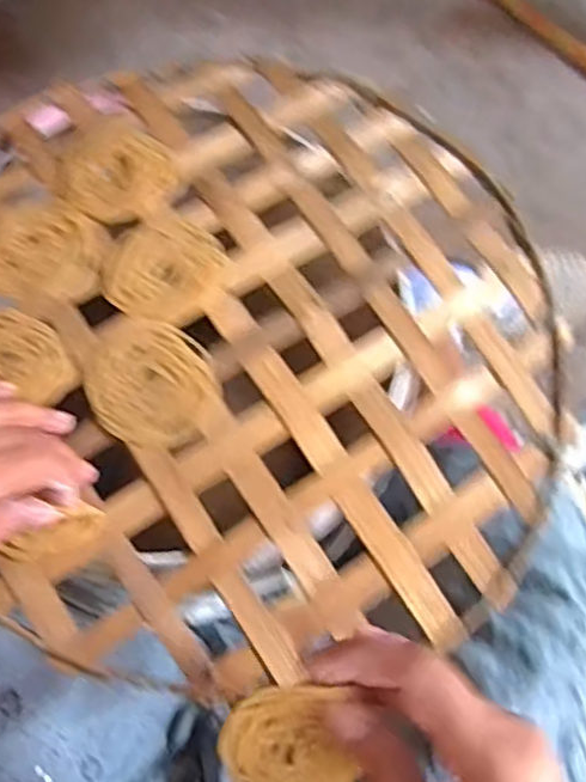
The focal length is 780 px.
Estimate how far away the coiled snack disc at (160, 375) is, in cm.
43.6
